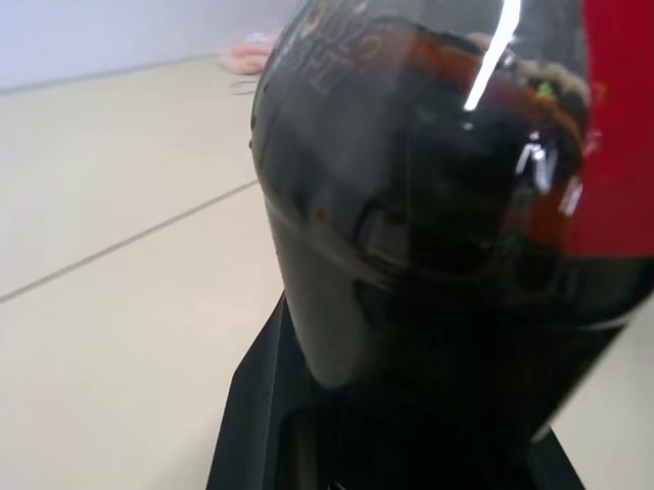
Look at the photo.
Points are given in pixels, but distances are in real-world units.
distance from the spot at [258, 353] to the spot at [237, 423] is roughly 0.012m
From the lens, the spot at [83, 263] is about 0.255m away.
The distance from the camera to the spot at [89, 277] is 0.246m.
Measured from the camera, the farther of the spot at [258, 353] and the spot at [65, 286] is the spot at [65, 286].
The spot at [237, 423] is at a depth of 0.062m.
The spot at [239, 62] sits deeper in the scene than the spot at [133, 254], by 0.418m.
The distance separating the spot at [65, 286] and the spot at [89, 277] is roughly 0.013m.
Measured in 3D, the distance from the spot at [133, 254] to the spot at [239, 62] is 0.528m.
